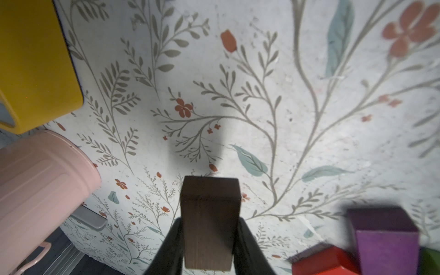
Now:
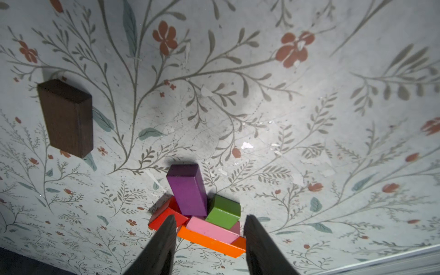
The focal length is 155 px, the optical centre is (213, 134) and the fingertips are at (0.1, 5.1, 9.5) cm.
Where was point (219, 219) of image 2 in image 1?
out of view
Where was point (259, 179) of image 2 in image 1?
out of view
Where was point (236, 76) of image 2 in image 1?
out of view
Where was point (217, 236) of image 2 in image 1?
out of view
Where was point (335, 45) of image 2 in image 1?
out of view
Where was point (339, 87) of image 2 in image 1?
out of view
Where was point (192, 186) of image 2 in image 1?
[406, 244]
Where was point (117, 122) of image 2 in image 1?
[274, 164]
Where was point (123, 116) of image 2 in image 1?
[286, 156]
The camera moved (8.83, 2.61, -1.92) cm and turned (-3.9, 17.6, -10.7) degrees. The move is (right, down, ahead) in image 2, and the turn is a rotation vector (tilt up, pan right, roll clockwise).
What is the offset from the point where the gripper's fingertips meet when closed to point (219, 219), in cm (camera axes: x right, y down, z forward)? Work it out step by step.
Match in image 1: out of view, so can't triangulate
Depth by eye ≈ 16.8 cm
Right of the camera ≈ 0.6 cm
Down from the camera ≈ 8.6 cm
From the fingertips = (right, down, depth) - fingertips = (0.6, 8.6, 16.8) - (0.1, 5.1, 9.5) = (0.5, 3.5, 7.3) cm
Is that point where the fingertips would close? no
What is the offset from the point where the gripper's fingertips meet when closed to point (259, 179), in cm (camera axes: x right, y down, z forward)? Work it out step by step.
Match in image 1: out of view, so can't triangulate
Depth by eye ≈ 14.7 cm
Right of the camera ≈ 4.3 cm
Down from the camera ≈ 4.0 cm
From the fingertips = (right, down, depth) - fingertips = (4.3, 4.0, 14.7) - (0.1, 5.1, 9.5) = (4.2, -1.1, 5.2) cm
Is that point where the fingertips would close? no
